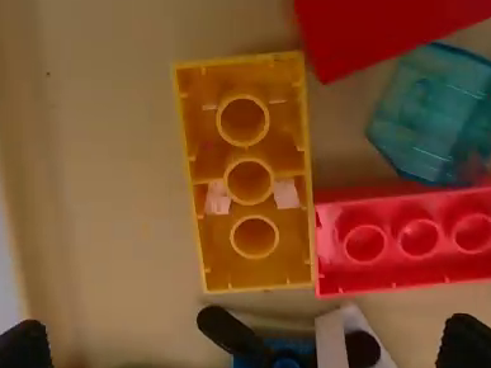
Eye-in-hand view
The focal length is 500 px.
To line up with the red brick at (424,239), the gripper must shift right.
To line up with the orange-yellow brick at (291,163), the gripper must shift right.
In the gripper's camera frame, the direction toward the orange-yellow brick at (291,163) is up.
To be level with the red brick at (424,239), the gripper must still advance 5.7 cm.
